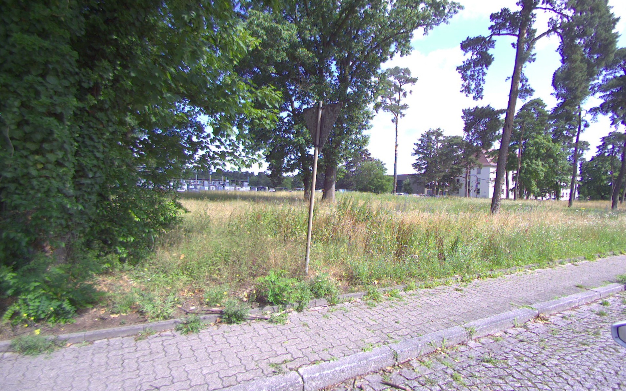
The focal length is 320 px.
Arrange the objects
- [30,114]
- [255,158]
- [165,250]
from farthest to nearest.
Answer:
1. [255,158]
2. [165,250]
3. [30,114]

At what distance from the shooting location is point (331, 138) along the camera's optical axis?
2787 centimetres

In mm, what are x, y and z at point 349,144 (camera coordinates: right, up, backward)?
(3154, 4767, -29796)

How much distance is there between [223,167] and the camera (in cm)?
780

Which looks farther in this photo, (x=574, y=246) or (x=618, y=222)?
(x=618, y=222)

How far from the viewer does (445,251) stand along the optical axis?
6.13m

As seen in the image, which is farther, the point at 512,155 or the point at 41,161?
the point at 512,155

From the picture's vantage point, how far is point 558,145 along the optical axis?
7316 cm

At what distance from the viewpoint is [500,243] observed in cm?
726

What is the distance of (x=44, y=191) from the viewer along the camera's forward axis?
12.2 feet

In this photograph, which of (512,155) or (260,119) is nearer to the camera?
(260,119)

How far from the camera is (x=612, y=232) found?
32.2 ft

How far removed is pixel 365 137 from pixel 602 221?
65.3 ft

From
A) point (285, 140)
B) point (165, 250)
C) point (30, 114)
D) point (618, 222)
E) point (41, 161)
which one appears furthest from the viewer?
point (285, 140)

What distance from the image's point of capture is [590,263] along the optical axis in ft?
23.8

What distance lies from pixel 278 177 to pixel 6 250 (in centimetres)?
3442

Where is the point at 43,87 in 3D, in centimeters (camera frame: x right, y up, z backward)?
(-290, 113, -343)

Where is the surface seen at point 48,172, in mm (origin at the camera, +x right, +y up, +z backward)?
(-3055, 282, -3679)

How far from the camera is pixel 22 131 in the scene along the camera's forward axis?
340 centimetres

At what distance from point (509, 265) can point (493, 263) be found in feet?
1.16

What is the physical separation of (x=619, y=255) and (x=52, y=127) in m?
11.9

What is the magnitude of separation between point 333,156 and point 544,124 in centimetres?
4760

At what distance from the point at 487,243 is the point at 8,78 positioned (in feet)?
27.5
